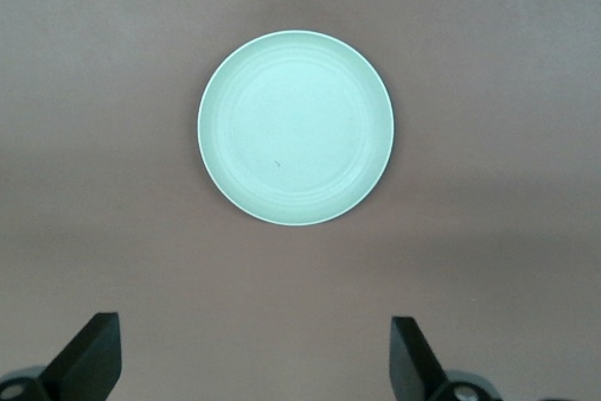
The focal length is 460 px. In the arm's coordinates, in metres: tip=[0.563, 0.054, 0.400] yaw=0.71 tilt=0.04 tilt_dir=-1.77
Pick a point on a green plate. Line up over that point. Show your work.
Green plate: at (295, 132)
Going straight down, the gripper lands at: (288, 161)
Gap right in the image: about 0.009 m
Gap up in the image: about 0.035 m
Image right, in the arm's axes = (cos(yaw), sin(yaw)) = (cos(0.71), sin(0.71)) = (0.758, 0.652)
Image up, in the arm's axes = (-sin(yaw), cos(yaw)) = (-0.652, 0.758)
Move = gap right * image right + gap up * image up = 0.009 * (0.758, 0.652) + 0.035 * (-0.652, 0.758) = (-0.016, 0.032) m
Goal = tip + move = (0.563, 0.054) + (-0.016, 0.032) = (0.547, 0.086) m
Length of the move = sqrt((-0.016)^2 + 0.032^2) = 0.036 m
Lined up to begin with (within 0.02 m)? 0.036 >= 0.02, so no
